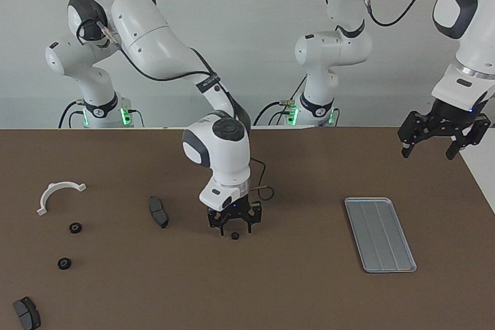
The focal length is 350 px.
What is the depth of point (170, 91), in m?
1.867
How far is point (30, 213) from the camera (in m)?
1.022
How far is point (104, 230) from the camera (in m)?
0.995
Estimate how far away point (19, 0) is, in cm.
146.8
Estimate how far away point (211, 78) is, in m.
0.831
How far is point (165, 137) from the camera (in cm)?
121.9
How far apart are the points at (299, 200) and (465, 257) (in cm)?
47.0
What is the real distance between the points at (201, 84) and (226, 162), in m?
0.224
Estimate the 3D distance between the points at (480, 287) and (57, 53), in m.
1.343
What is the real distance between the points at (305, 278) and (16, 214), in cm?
83.1
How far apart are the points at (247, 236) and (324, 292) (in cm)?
24.7
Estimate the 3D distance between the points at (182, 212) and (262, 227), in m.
0.237
